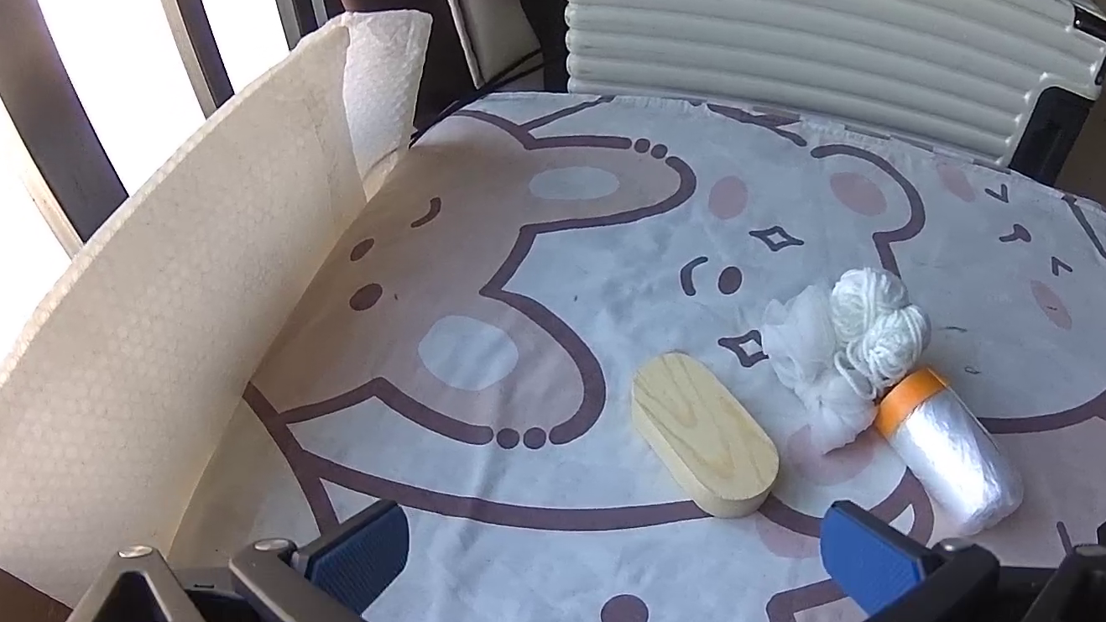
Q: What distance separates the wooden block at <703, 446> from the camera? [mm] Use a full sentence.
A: The wooden block at <703, 446> has a depth from the camera of 297 mm.
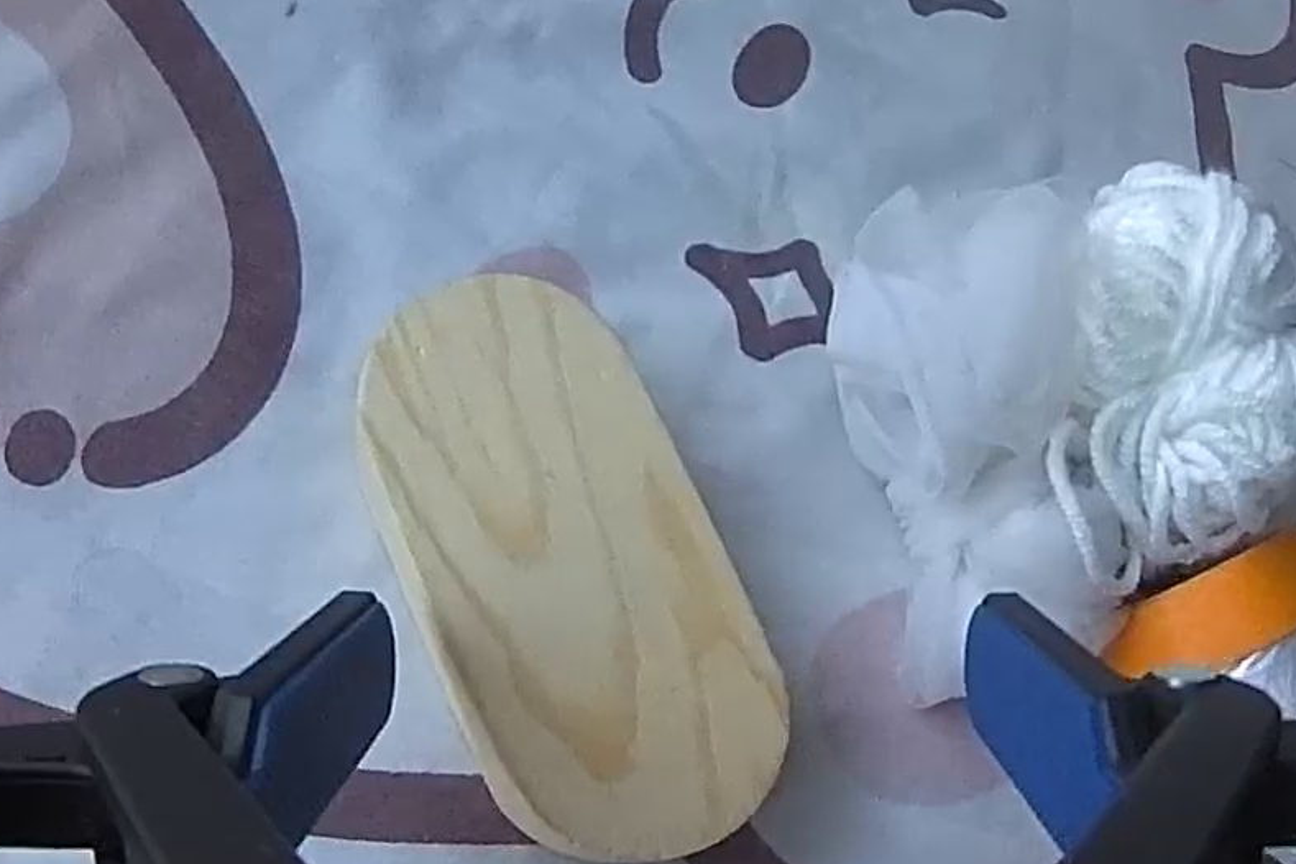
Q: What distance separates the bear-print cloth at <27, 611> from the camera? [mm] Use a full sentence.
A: The bear-print cloth at <27, 611> has a depth from the camera of 168 mm.
